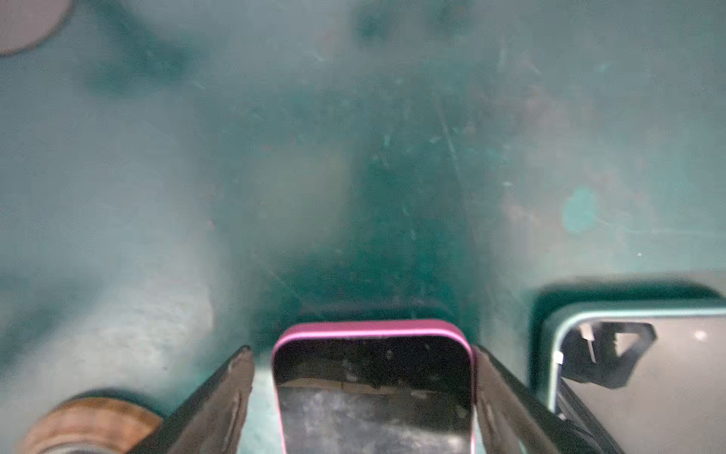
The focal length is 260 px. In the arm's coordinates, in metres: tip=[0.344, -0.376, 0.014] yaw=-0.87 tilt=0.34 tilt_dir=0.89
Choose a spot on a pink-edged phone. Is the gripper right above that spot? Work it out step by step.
Pink-edged phone: pixel (373, 392)
Spot straight below the gripper: (356, 366)
Gap right in the image: about 0.007 m
Gap up in the image: about -0.009 m
Image right, in the arm's axes = (cos(yaw), sin(yaw)) = (cos(-0.87), sin(-0.87)) = (0.645, -0.764)
Image up, in the arm's axes = (-sin(yaw), cos(yaw)) = (0.764, 0.645)
Move = gap right * image right + gap up * image up = 0.007 * (0.645, -0.764) + (-0.009) * (0.764, 0.645) = (-0.002, -0.011) m
Target = tip + move = (0.344, -0.376) + (-0.002, -0.011) = (0.342, -0.387) m
Distance to move = sqrt((-0.002)^2 + (-0.011)^2) = 0.011 m
Lined up (within 0.02 m)? 0.011 < 0.02, so yes
